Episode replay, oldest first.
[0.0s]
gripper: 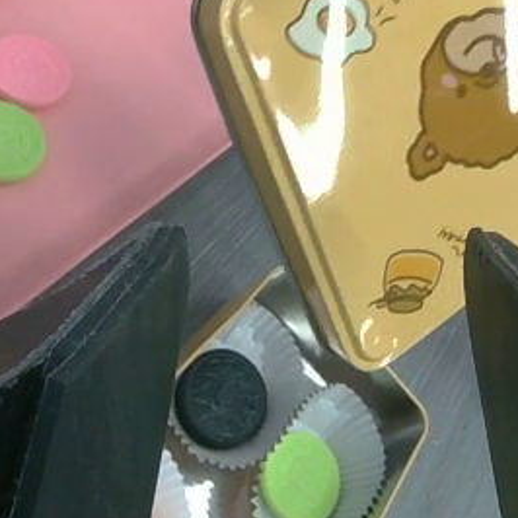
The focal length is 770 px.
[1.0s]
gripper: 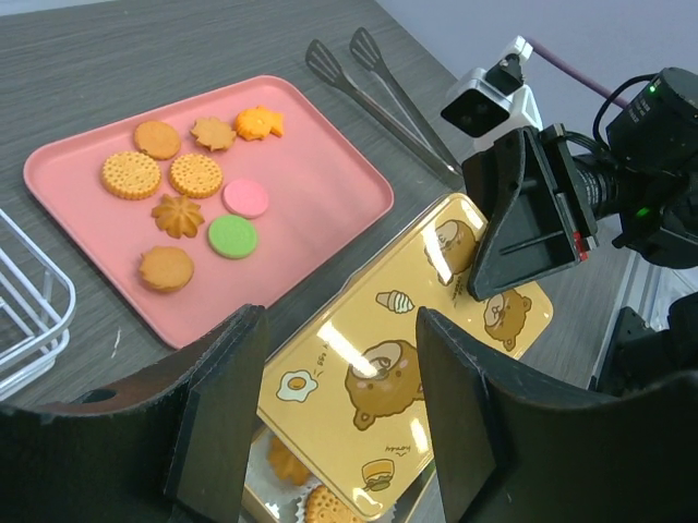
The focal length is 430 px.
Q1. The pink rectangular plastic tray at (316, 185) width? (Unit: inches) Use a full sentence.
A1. The pink rectangular plastic tray at (316, 185) is roughly 9 in across.

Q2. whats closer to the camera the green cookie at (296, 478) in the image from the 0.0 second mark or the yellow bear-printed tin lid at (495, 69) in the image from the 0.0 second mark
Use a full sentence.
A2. When the green cookie at (296, 478) in the image from the 0.0 second mark and the yellow bear-printed tin lid at (495, 69) in the image from the 0.0 second mark are compared by distance to the camera, the closer is the yellow bear-printed tin lid.

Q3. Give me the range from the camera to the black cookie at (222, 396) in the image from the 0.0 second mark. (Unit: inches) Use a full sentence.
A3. Looking through the camera, the black cookie at (222, 396) in the image from the 0.0 second mark is about 14 in away.

